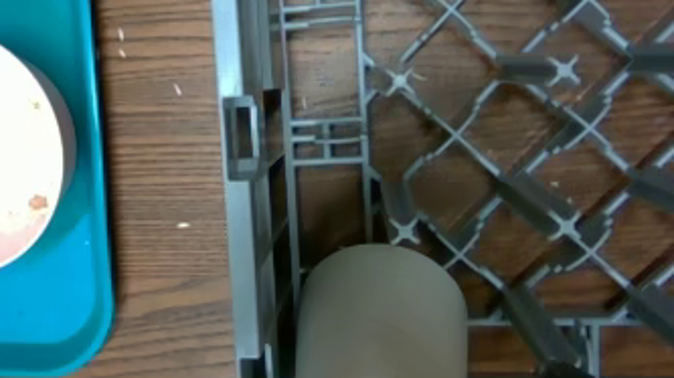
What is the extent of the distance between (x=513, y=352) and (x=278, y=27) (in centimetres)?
19.2

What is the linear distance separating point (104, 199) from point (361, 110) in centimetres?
13.4

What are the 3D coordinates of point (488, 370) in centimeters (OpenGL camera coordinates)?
(7.1, -8.8, -34.3)

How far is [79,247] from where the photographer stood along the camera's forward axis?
0.339m

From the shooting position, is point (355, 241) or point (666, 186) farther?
point (355, 241)

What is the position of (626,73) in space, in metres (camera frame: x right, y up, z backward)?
(0.122, 0.050, -0.305)

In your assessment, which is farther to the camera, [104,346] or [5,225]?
[104,346]

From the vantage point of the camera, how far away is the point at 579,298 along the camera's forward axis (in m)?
0.332

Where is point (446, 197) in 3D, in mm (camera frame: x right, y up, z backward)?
(50, -3, -325)

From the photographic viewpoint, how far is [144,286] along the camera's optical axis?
34.4cm

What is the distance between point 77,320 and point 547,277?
0.240 metres

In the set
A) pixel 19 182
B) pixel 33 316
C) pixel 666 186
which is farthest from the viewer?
pixel 33 316

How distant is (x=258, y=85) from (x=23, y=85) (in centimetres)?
14.3

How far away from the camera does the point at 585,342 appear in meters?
0.326

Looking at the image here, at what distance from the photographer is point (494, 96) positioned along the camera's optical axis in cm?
31.6

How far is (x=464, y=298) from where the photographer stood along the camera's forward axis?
332mm

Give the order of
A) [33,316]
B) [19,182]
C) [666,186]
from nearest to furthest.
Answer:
[666,186] → [19,182] → [33,316]

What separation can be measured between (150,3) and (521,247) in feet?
0.701

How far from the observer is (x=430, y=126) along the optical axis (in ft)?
1.046

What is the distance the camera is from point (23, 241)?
1.012 feet

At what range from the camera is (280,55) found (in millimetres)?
299

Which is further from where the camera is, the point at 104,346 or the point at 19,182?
the point at 104,346

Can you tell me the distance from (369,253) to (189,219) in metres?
0.100
